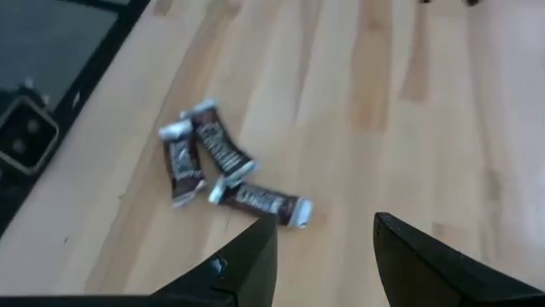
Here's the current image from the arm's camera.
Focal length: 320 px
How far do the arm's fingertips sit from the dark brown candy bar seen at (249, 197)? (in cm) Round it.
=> Around 15 cm, I'd say.
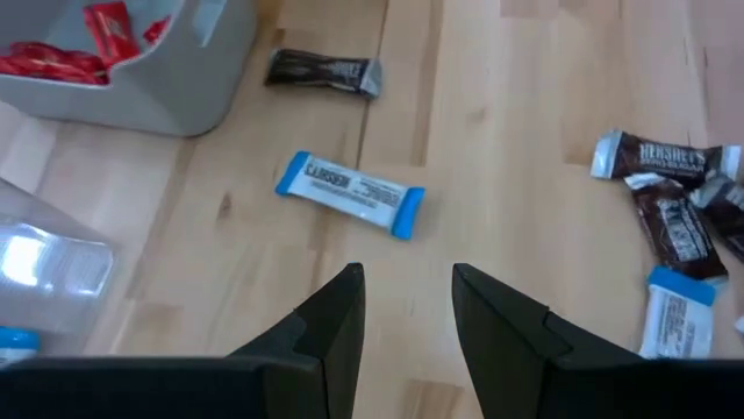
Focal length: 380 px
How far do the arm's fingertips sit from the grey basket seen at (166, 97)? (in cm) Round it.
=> Around 20 cm, I'd say.
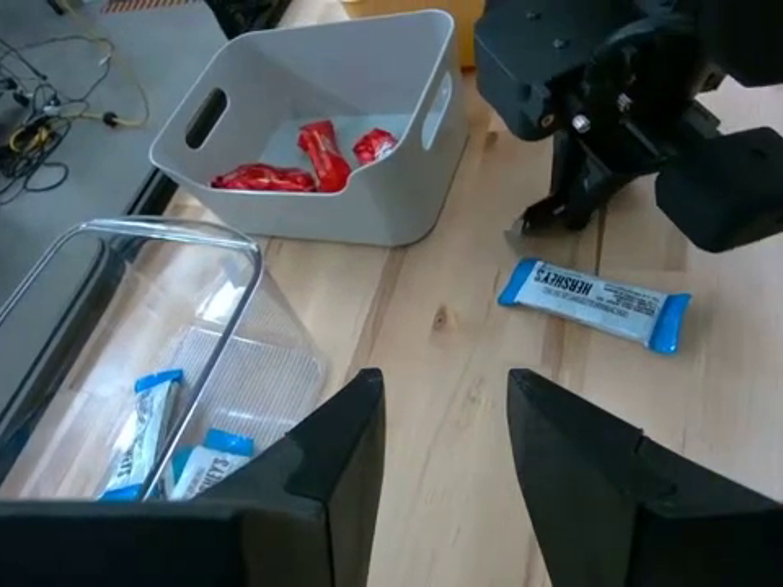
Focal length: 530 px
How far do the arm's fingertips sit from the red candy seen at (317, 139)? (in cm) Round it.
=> Around 32 cm, I'd say.
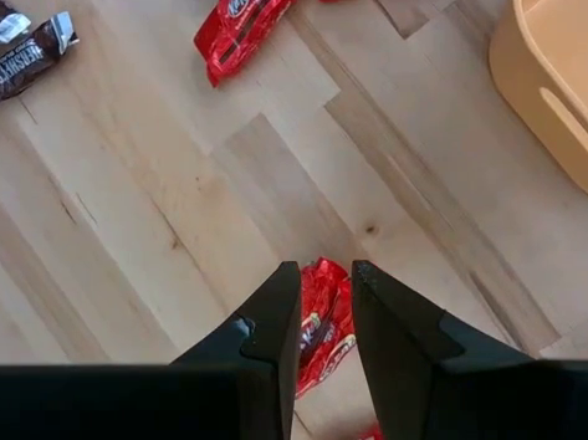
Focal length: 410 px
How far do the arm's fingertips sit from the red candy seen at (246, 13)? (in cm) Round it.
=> Around 17 cm, I'd say.
